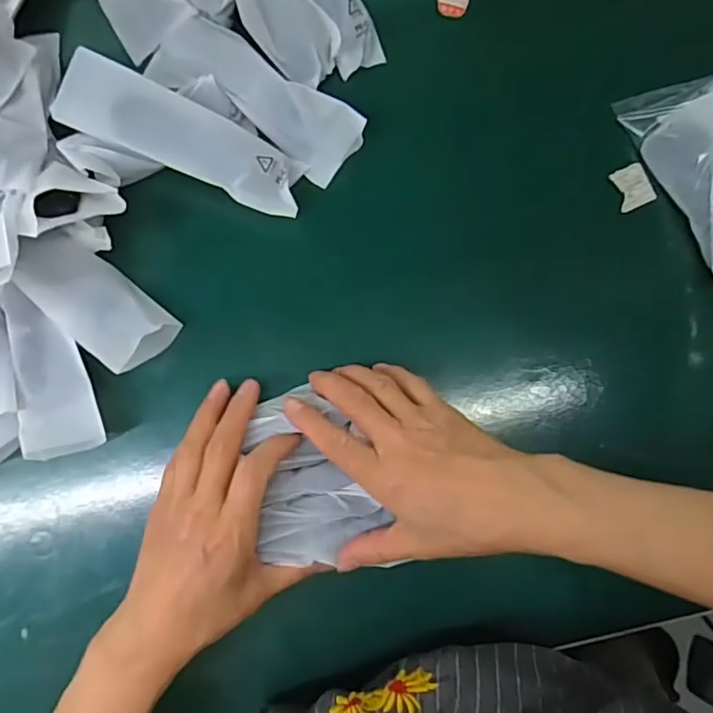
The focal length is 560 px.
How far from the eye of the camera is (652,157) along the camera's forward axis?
1.303 ft

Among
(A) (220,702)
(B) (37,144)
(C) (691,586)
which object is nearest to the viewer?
(C) (691,586)

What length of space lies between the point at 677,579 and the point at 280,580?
0.21m

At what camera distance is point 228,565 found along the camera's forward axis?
1.021 feet

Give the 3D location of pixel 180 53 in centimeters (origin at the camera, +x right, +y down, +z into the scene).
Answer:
(-12.1, -20.7, 38.1)

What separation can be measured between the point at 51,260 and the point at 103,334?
5.6 centimetres

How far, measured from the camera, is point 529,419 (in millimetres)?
386

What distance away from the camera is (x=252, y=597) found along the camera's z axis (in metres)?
0.33

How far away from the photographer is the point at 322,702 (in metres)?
0.33

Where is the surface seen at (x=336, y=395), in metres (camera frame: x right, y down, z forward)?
(-0.012, 0.024, 0.341)

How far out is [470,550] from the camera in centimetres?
30.0

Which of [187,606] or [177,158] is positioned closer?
[187,606]

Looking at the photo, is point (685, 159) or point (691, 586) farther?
point (685, 159)

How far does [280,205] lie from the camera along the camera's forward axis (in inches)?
14.56

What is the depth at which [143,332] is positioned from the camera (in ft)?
1.15

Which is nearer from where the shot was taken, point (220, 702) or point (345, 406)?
point (345, 406)

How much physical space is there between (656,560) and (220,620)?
0.23 meters

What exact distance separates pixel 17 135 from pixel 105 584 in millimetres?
293

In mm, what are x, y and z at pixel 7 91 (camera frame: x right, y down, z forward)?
(-220, -168, 351)

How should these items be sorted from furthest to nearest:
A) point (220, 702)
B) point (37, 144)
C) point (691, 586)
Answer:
point (220, 702) → point (37, 144) → point (691, 586)

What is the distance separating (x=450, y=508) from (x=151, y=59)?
36.0cm

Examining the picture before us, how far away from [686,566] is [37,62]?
1.566 ft

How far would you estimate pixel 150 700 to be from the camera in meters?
0.30
